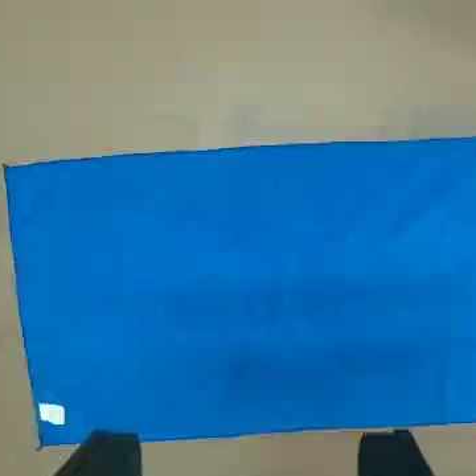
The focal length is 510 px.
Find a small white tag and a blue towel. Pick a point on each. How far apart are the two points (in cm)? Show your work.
Small white tag: pixel (50, 413), depth: about 62.4 cm
Blue towel: pixel (435, 280), depth: about 59.6 cm
Offset across the image: about 49.0 cm
Depth offset = 62.4 - 59.6 = 2.8 cm
Straight-line distance = sqrt(offset across the image^2 + depth offset^2) = sqrt(49.0^2 + 2.8^2) = 49.1 cm
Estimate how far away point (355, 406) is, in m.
0.621
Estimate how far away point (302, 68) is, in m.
0.562
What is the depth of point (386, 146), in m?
0.569
